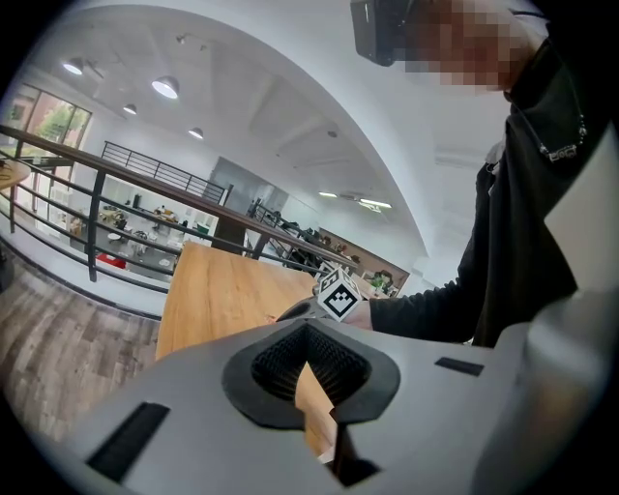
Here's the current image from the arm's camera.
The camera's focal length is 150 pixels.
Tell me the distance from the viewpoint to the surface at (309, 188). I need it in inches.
243.6 inches
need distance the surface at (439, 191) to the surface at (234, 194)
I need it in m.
6.353 metres
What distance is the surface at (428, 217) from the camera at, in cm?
241.5 centimetres
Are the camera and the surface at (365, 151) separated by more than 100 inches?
nope
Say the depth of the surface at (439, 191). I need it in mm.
2306 millimetres
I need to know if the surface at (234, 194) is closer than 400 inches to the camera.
yep
